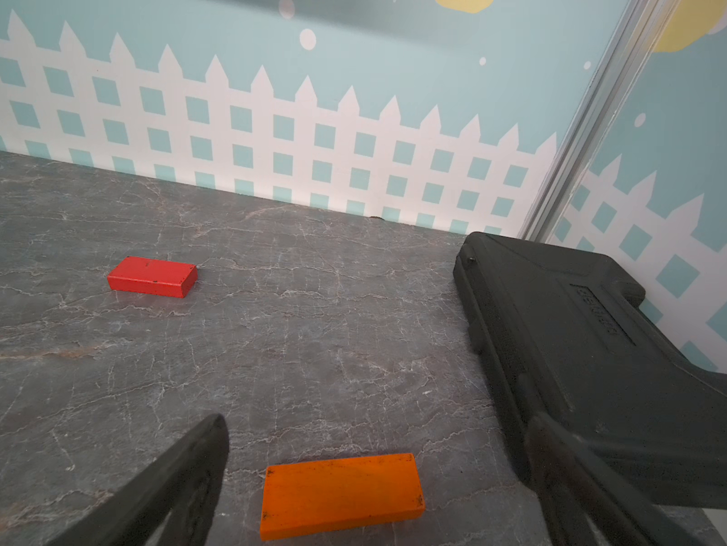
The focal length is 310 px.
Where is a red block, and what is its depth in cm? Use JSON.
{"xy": [144, 275], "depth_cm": 26.9}
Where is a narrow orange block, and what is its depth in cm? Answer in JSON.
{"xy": [341, 493], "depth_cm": 17.0}
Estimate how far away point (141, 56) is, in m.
0.413
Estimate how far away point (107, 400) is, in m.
0.198
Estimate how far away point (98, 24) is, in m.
0.394
